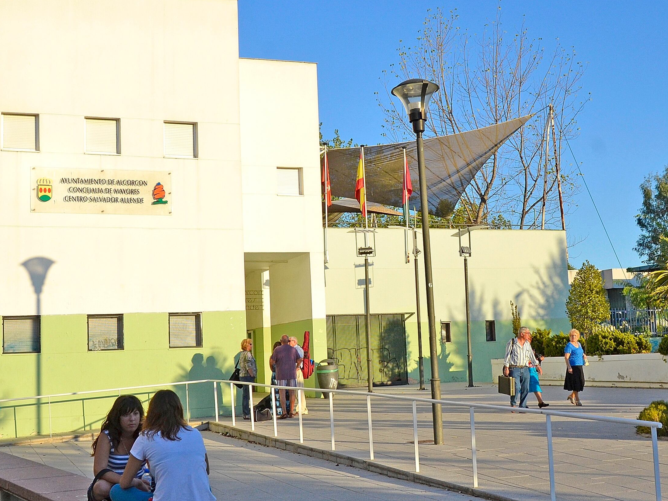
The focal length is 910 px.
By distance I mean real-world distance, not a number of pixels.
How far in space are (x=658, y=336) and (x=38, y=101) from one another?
794 inches

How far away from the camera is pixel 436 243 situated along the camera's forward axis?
32317mm

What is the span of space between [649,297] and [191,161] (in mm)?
10695

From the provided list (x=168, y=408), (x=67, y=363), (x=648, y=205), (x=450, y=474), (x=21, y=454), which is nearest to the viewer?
(x=168, y=408)

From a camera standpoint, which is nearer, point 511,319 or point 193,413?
point 193,413

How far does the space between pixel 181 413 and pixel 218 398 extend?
1391 cm

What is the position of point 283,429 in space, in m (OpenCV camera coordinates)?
(-0.89, 3.18, 16.18)

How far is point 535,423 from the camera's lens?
15.5m

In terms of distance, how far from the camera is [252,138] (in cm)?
2225

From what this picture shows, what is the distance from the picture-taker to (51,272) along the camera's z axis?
63.3 ft

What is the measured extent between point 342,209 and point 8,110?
1653cm

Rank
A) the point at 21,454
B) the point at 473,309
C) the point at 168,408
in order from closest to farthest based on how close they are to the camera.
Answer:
the point at 168,408 < the point at 21,454 < the point at 473,309

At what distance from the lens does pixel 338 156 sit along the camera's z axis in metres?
30.6

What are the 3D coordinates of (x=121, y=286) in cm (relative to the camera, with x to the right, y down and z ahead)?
(-452, 77, 1973)

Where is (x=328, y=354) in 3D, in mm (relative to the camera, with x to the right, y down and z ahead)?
(-190, 3548, 30865)

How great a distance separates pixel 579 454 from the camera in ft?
38.2

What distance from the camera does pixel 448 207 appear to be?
123 ft

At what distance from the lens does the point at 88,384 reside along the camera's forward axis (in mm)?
19377

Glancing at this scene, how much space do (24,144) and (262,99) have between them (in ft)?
18.8

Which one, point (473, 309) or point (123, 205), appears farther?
point (473, 309)

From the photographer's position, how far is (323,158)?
25836mm

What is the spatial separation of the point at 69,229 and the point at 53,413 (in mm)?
3812

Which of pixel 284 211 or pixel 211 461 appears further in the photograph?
pixel 284 211
